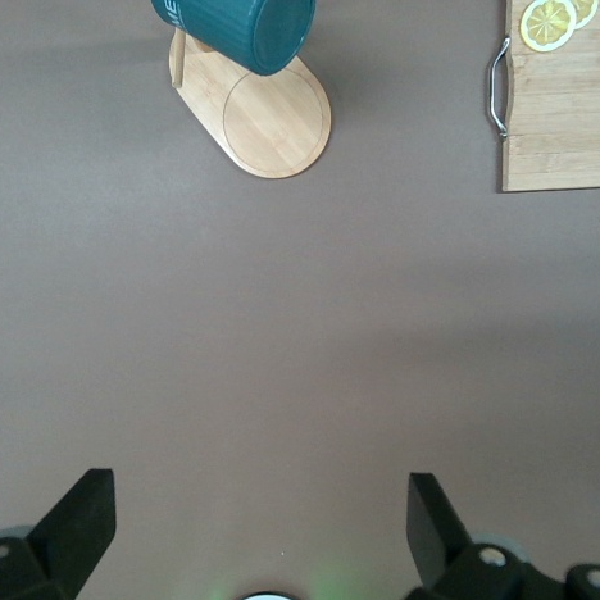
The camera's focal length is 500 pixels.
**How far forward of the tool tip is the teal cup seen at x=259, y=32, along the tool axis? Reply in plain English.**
Along the tool axis, the teal cup seen at x=259, y=32 sits beyond the tool tip by 7.4 inches.

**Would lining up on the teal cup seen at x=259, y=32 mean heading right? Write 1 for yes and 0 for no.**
0

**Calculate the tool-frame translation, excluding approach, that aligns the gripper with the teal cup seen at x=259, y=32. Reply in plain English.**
Aligning the claw with the teal cup seen at x=259, y=32 in the tool frame takes 0.5 inches left and 9.2 inches up.

